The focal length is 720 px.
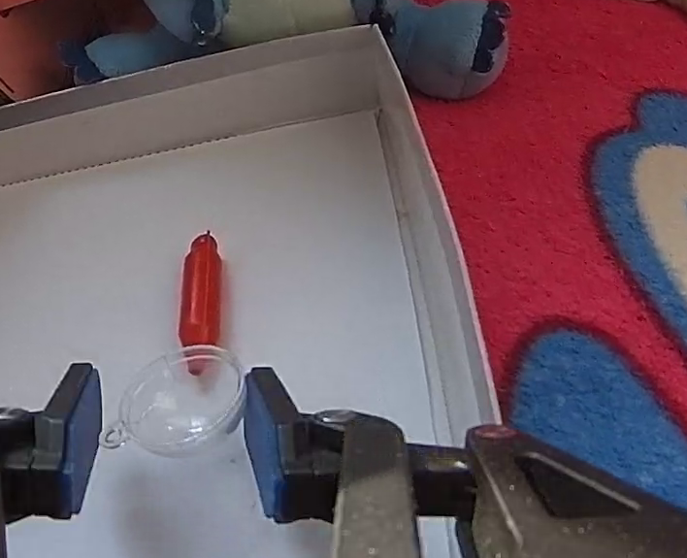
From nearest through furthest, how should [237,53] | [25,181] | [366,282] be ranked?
[366,282], [237,53], [25,181]

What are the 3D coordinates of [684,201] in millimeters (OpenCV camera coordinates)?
(104, -20, 200)

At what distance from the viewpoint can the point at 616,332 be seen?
7.03 inches

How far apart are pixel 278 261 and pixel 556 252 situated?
0.261 ft

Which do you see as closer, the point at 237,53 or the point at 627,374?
the point at 627,374

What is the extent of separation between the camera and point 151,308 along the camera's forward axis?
0.667ft

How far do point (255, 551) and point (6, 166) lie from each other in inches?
6.74

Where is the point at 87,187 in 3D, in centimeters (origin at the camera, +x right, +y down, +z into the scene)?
(-8.9, -3.2, 23.9)

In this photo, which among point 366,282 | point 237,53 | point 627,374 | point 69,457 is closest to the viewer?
point 69,457

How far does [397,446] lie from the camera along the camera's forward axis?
9.2 centimetres

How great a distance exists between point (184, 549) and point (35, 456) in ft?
0.255

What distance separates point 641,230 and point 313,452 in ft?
0.453

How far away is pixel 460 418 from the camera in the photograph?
0.514 ft

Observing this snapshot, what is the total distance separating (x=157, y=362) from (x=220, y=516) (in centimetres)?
5.0

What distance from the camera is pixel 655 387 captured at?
0.167m

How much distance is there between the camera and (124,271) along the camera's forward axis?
213 mm

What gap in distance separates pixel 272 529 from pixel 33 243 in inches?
5.16

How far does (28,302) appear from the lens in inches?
8.29

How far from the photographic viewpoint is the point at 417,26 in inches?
9.30

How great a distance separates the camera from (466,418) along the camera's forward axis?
0.492ft

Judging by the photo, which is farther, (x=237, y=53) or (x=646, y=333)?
(x=237, y=53)

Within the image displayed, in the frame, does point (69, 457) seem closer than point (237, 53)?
Yes

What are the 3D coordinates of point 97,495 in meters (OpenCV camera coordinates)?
(-0.059, 0.055, 0.168)
